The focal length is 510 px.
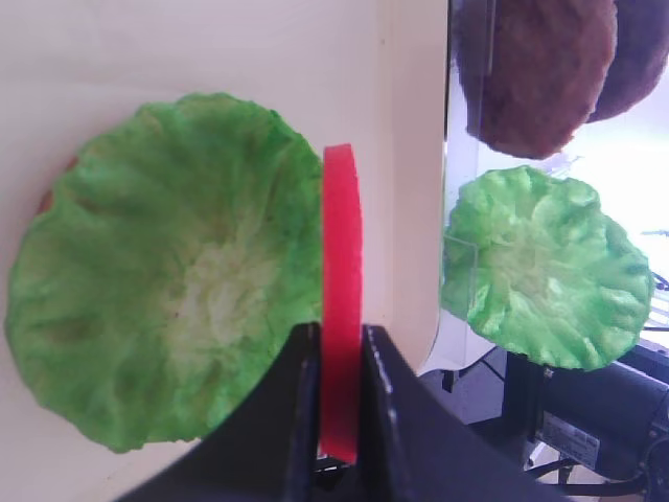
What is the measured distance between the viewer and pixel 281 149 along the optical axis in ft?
0.559

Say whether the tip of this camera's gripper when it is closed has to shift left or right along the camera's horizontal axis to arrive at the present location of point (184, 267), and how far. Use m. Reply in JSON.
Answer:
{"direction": "left", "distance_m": 0.050}

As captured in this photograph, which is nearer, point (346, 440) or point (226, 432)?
point (226, 432)

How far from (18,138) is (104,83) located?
2.8 centimetres

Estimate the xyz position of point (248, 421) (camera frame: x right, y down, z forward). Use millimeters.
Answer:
(-13, 29, 77)

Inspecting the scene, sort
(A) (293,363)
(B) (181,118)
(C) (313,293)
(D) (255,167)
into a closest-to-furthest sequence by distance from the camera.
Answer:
(A) (293,363)
(B) (181,118)
(D) (255,167)
(C) (313,293)

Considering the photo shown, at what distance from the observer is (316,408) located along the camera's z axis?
0.101m

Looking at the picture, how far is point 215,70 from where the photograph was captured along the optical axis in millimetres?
174

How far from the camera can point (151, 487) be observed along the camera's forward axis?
2.37 inches

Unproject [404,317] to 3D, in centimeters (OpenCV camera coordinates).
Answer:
(3.7, 4.9, 28.0)

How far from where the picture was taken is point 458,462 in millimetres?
66

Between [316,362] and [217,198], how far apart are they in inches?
3.24

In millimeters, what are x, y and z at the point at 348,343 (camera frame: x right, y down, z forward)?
(2, 22, 98)

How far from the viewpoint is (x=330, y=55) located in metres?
0.203

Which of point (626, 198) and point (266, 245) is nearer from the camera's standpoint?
point (266, 245)

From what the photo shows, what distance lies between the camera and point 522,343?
0.305 meters

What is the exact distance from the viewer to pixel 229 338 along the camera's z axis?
7.35 inches

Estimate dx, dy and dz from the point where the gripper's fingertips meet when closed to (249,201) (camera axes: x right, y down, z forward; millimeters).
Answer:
(-30, -37, 51)

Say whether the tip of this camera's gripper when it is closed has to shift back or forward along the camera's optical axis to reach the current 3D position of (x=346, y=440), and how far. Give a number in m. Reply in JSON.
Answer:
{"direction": "back", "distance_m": 0.021}

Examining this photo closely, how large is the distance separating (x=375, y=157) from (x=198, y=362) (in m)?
0.119

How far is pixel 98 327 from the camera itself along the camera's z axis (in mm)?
151

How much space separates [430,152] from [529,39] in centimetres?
6.0

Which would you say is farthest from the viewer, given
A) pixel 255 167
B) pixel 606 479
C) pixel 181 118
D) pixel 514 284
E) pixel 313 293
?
pixel 606 479

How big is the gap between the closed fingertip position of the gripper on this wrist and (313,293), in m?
0.089

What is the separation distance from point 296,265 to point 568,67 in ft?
0.398

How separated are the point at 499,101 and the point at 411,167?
48 millimetres
